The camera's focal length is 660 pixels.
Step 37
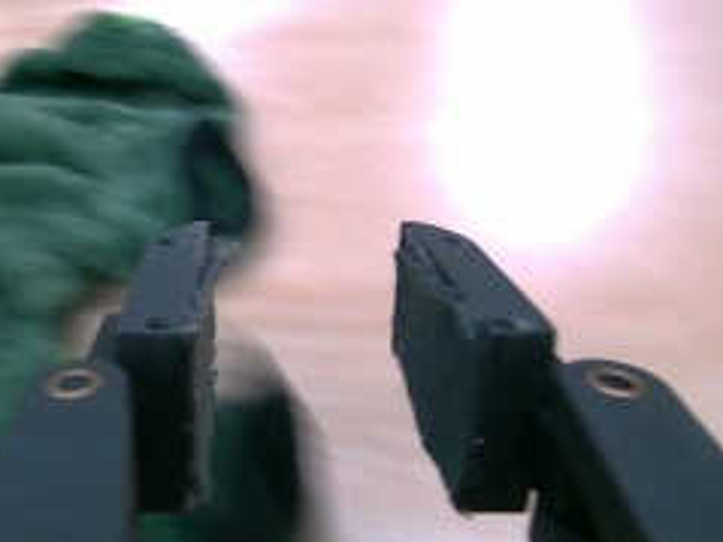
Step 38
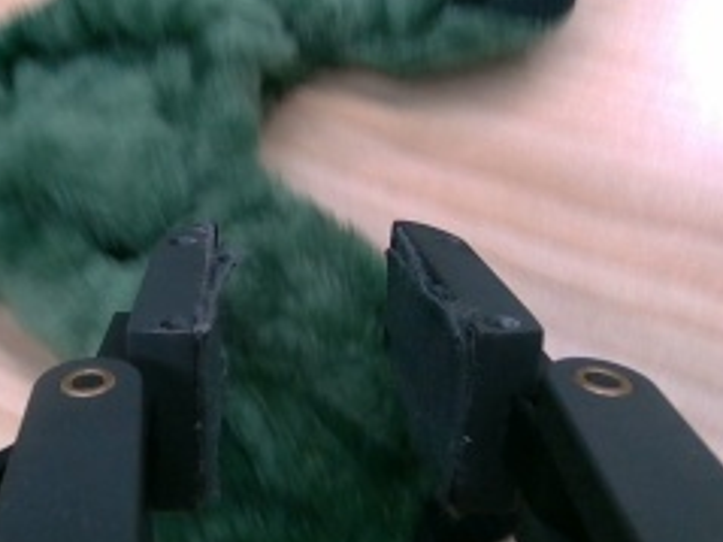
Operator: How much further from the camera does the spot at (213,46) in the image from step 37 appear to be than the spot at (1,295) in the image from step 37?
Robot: 14.3 centimetres.
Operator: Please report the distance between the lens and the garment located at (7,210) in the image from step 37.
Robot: I'd estimate 21.7 centimetres.
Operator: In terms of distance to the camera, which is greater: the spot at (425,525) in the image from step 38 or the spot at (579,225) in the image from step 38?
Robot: The spot at (579,225) in the image from step 38, it's more distant.
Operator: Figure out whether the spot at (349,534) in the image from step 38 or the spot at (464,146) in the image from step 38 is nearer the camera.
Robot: Going with the spot at (349,534) in the image from step 38.
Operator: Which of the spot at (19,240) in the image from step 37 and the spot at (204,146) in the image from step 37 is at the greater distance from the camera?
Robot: the spot at (204,146) in the image from step 37
